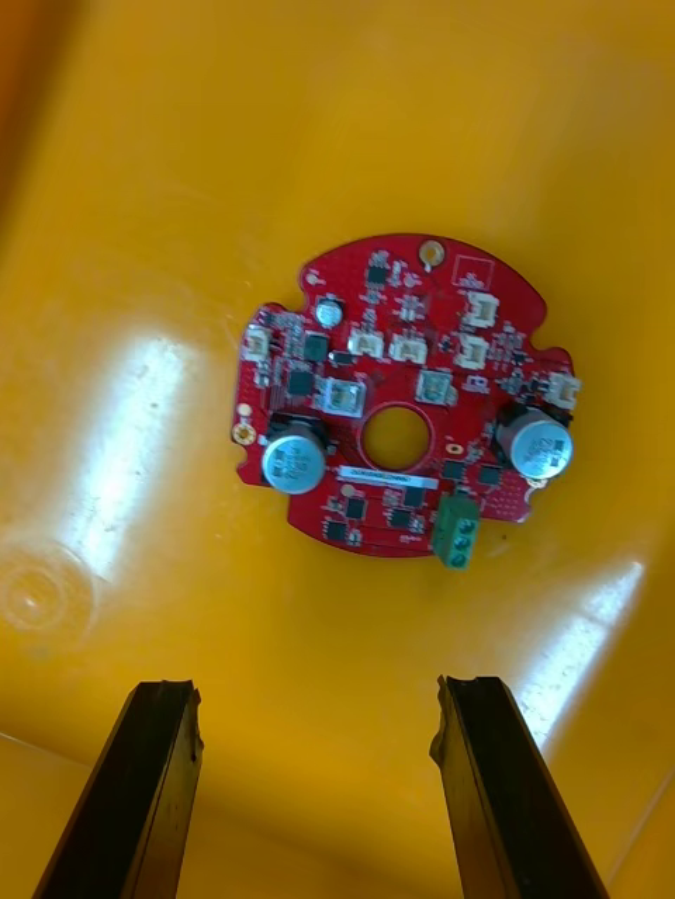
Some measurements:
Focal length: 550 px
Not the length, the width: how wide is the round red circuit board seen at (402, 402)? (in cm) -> about 8.9 cm
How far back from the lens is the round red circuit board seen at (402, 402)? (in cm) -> about 15.0 cm
